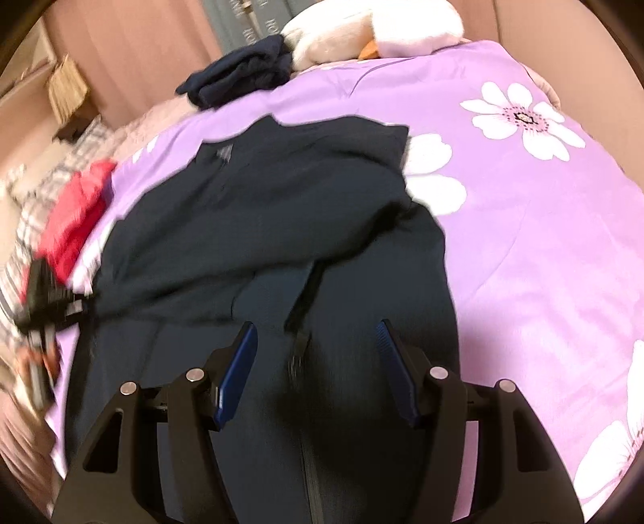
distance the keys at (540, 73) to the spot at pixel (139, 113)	not visible
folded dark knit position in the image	(241, 84)
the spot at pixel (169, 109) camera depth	83.4 centimetres
